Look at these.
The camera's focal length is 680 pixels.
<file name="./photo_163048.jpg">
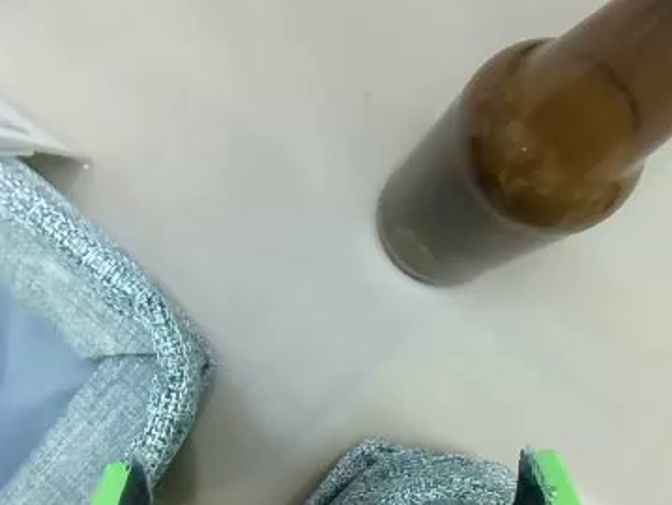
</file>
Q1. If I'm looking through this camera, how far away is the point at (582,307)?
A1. From the lens, the point at (582,307) is about 283 millimetres away.

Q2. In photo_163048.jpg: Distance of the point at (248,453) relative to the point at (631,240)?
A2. The 3D distance between the point at (631,240) and the point at (248,453) comes to 195 millimetres.

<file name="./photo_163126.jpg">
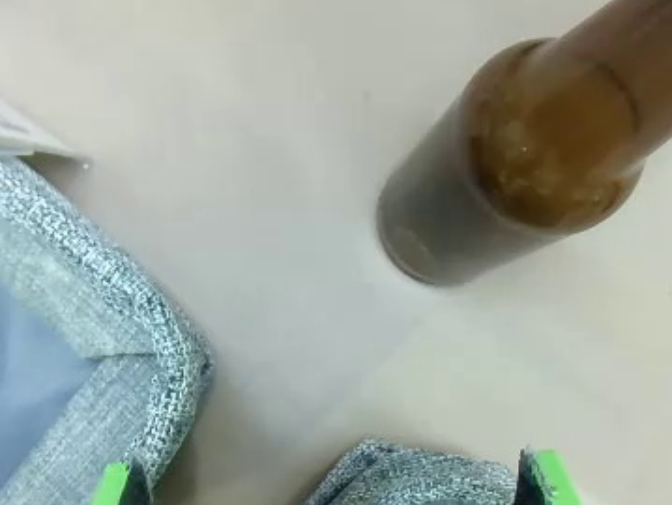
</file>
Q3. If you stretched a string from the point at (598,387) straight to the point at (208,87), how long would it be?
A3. From the point at (598,387) to the point at (208,87) it is 210 millimetres.

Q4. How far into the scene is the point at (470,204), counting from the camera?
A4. From where the picture was taken, the point at (470,204) is about 188 millimetres away.

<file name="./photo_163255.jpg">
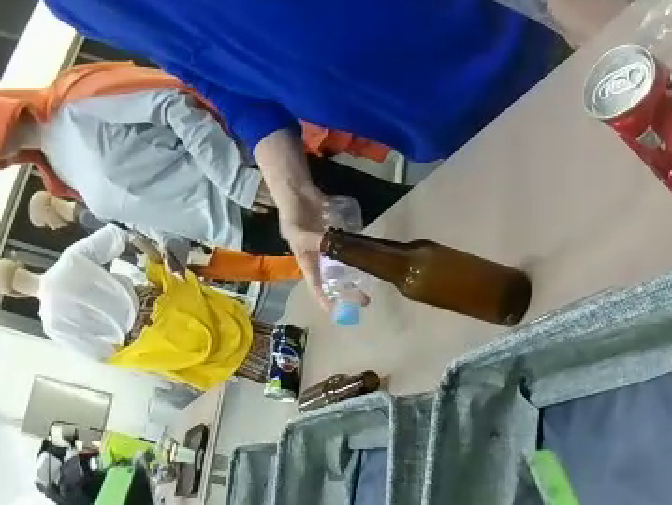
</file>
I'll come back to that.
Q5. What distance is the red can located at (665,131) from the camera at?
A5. Along the camera's viewing axis, the red can located at (665,131) is 361 millimetres out.

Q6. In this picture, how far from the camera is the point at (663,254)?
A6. The z-distance from the camera to the point at (663,254) is 446 millimetres.

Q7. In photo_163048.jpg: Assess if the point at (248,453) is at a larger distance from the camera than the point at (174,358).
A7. yes

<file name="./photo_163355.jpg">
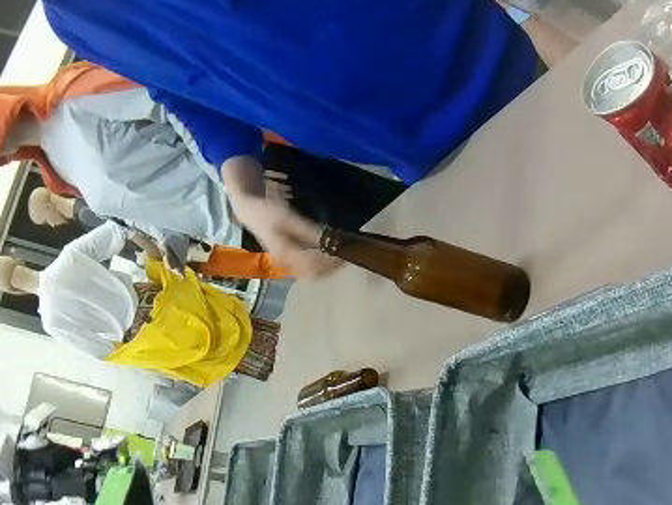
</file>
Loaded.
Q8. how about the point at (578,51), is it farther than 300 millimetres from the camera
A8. yes

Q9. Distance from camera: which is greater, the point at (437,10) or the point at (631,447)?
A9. Between the point at (437,10) and the point at (631,447), the more distant from the lens is the point at (437,10).

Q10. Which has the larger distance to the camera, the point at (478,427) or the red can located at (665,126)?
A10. For the point at (478,427) versus the red can located at (665,126), the deeper object is the point at (478,427).

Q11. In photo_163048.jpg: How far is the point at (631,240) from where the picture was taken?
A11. The point at (631,240) appears at a camera distance of 294 millimetres.

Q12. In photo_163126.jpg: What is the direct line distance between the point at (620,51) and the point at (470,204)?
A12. The actual distance between the point at (620,51) and the point at (470,204) is close to 70 millimetres.

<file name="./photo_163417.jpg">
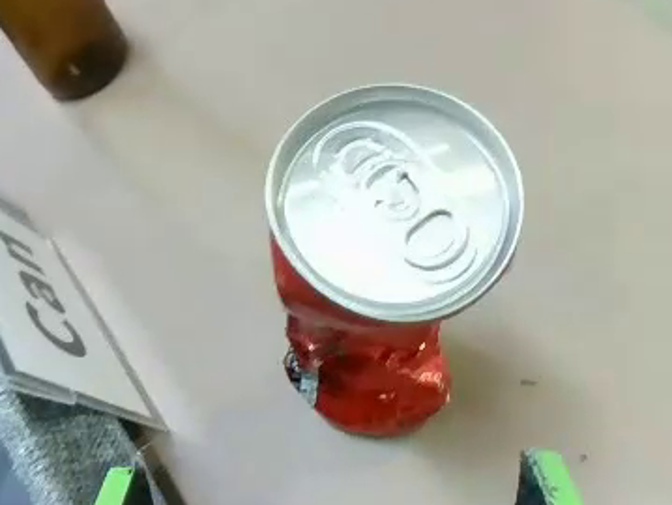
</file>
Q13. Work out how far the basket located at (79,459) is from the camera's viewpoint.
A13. The basket located at (79,459) has a depth from the camera of 182 millimetres.

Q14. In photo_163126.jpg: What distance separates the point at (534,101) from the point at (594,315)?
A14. The real-world distance between the point at (534,101) and the point at (594,315) is approximately 157 millimetres.

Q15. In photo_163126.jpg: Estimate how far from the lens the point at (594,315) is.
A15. From the look of it, the point at (594,315) is 284 millimetres from the camera.

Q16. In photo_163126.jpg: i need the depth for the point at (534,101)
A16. The z-distance from the camera to the point at (534,101) is 156 millimetres.

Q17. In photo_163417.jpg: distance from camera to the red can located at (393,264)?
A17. The distance from the camera to the red can located at (393,264) is 129 millimetres.

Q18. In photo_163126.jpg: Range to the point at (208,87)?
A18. The z-distance from the camera to the point at (208,87) is 273 millimetres.

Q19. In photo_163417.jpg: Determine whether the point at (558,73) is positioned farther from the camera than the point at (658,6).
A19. no

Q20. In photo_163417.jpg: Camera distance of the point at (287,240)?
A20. The z-distance from the camera to the point at (287,240) is 130 millimetres.

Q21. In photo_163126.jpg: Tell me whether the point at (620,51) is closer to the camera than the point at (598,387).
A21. yes

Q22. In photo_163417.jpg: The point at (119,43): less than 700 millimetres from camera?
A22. yes

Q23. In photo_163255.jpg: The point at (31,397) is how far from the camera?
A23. From the lens, the point at (31,397) is about 5520 millimetres away.

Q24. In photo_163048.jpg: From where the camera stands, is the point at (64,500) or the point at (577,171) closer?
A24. Of the point at (64,500) and the point at (577,171), the lower depth value goes to the point at (577,171).

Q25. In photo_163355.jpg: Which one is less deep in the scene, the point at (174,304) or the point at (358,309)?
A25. Depth-wise, of the point at (174,304) and the point at (358,309), the nearer is the point at (358,309).

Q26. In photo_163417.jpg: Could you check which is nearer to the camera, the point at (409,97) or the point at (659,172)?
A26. Comparing the point at (409,97) and the point at (659,172), the smaller distance from the camera belongs to the point at (409,97).

